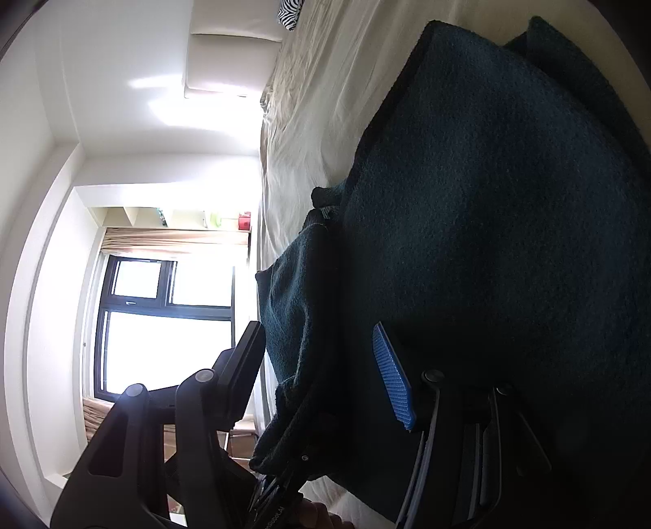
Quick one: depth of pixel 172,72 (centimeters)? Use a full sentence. From the viewpoint of this photo, pixel 172,72 is 121.9 cm away.
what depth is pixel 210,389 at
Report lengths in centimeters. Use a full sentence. Pixel 210,389 lies at roughly 6.9 cm from the camera.
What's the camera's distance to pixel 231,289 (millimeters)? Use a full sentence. The depth of pixel 231,289 is 2493 mm.
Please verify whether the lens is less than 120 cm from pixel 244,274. no
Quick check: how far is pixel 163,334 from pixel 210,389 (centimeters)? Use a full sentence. The 3D distance between pixel 163,334 and pixel 210,389 comes to 254.0 cm.
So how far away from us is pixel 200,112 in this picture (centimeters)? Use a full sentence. In this image, the depth of pixel 200,112 is roughly 161.8 cm.
